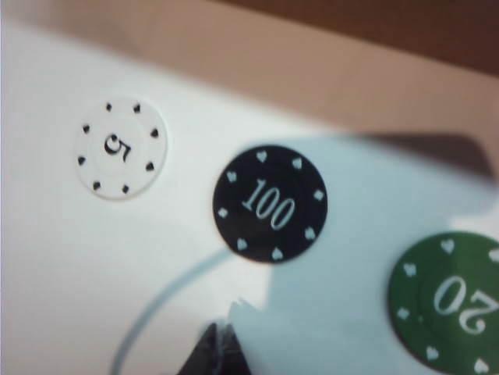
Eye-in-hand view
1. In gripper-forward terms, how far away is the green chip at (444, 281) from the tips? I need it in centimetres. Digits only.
1.1
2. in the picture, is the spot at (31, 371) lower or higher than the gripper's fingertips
Lower
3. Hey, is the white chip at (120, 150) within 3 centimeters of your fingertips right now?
No
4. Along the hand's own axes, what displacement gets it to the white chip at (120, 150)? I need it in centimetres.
left 4.3; up 2.3; forward 5.8
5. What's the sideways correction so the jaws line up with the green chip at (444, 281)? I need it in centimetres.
right 6.3
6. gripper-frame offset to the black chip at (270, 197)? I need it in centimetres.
right 1.4; up 1.7; forward 3.7
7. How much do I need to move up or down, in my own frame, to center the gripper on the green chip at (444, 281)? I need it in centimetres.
up 0.6
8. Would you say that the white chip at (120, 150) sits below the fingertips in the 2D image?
No
